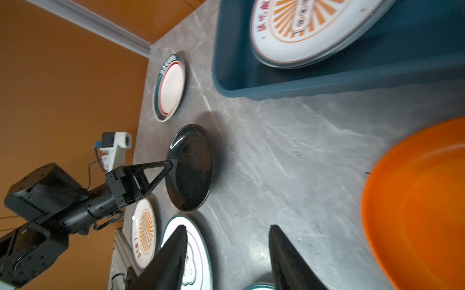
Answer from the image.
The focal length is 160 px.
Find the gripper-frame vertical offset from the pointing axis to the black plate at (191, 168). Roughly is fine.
It's 4 in down in the gripper's frame.
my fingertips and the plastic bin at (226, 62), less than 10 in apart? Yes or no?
Yes.
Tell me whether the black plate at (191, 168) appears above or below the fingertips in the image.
The black plate at (191, 168) appears above the fingertips in the image.
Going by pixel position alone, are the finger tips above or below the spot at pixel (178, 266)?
In the picture, the finger tips are above the spot at pixel (178, 266).
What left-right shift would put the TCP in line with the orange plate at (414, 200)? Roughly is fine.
6 in to the right, roughly.
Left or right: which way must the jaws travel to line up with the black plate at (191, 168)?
Left, judging by the image.
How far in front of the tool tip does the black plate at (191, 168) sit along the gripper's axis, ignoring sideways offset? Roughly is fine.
8 in from the fingertips.
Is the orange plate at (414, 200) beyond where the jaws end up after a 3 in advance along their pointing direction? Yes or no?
No.
